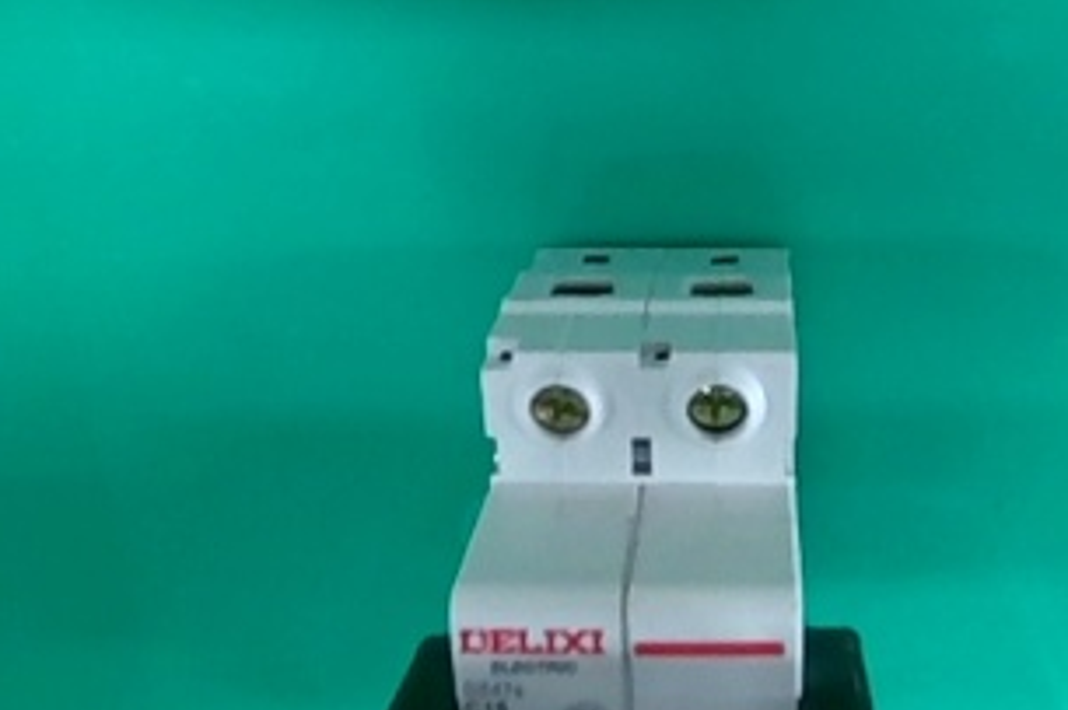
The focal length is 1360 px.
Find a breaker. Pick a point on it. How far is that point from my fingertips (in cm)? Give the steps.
Where the fingertips would meet: pixel (636, 704), depth ≈ 16.4 cm
Breaker: pixel (628, 592), depth ≈ 13.9 cm
Ahead = object depth - fingertip depth = 13.9 - 16.4 = -2.5 cm
Right of the fingertips ≈ 0.1 cm
Down from the fingertips ≈ -2.1 cm
Total distance = sqrt(ahead^2 + right^2 + down^2) = sqrt((-2.5)^2 + 0.1^2 + (-2.1)^2) = 3.3 cm
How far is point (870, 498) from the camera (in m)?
0.209
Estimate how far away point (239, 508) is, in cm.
21.0
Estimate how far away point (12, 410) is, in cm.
20.5
